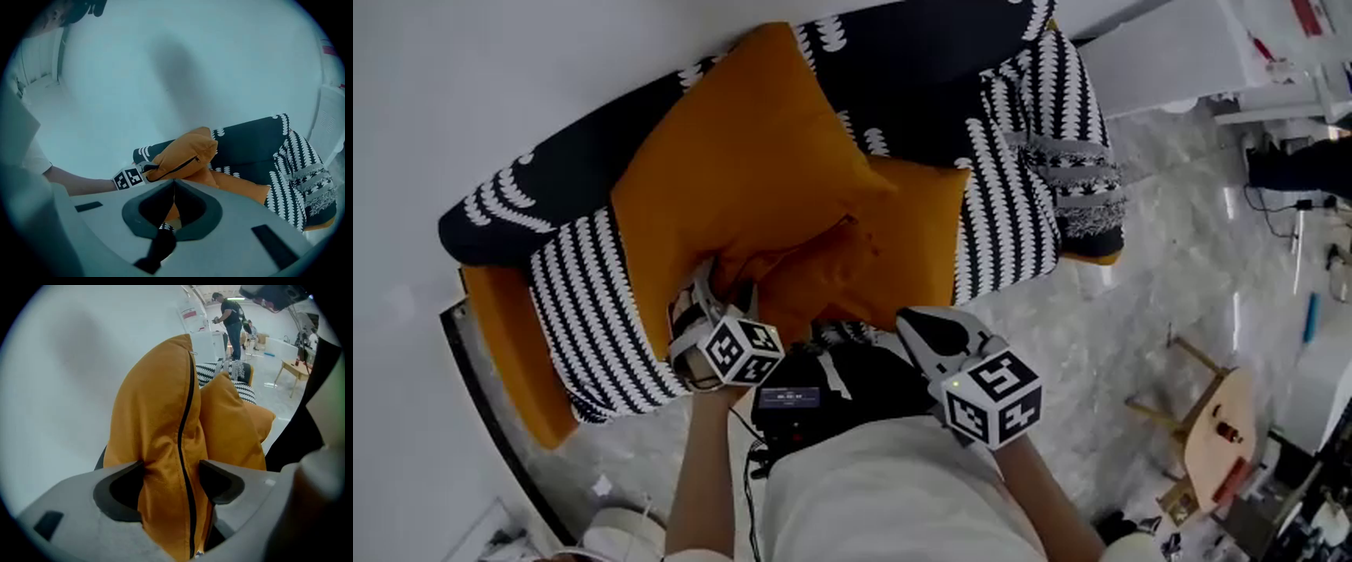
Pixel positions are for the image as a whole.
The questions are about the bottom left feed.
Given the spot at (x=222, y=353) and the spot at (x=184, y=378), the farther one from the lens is the spot at (x=222, y=353).
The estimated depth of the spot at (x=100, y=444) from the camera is 0.296 m.
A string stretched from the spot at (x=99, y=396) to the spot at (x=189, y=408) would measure 0.390 m.
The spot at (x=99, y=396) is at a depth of 0.270 m.
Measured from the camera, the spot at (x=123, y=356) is 0.316 m away.
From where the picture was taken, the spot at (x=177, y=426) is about 0.093 m away.
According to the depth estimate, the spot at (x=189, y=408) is 0.098 m from the camera.
